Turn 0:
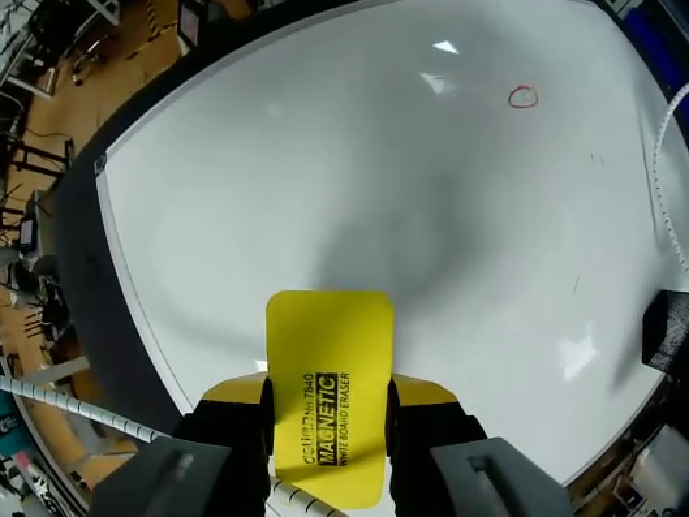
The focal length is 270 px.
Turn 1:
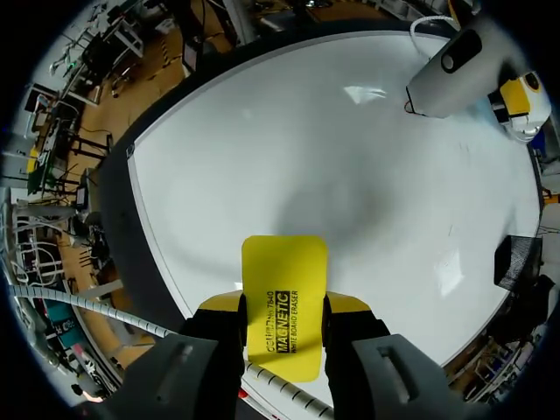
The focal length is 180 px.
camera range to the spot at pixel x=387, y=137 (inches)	6.5
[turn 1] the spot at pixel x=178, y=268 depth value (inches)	7.5
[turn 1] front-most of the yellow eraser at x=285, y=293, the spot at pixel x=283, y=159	yellow eraser at x=285, y=293
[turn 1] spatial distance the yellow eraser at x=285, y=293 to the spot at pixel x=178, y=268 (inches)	6.4
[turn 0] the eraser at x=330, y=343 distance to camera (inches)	3.6
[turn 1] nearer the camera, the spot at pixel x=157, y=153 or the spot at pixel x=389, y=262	spot at pixel x=389, y=262
